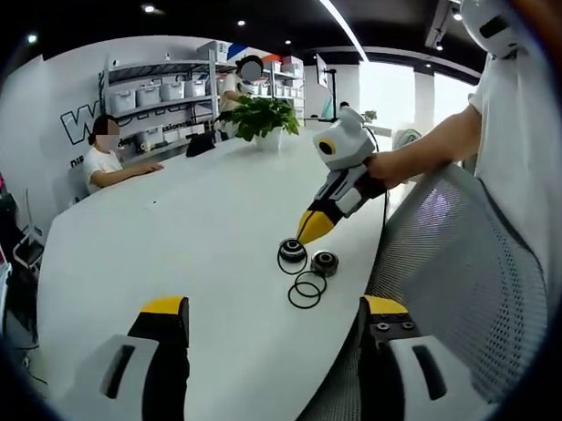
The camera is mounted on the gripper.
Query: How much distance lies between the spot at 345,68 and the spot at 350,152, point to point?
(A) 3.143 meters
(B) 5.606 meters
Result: B
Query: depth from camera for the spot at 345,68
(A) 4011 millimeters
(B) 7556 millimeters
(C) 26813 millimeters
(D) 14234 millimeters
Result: A
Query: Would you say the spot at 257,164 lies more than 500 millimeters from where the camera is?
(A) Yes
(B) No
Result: A
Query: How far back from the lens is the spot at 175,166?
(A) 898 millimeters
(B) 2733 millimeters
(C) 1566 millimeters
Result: A
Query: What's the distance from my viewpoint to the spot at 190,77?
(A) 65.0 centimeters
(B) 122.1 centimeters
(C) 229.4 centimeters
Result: C
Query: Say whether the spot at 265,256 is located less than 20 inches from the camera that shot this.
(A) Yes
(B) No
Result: A
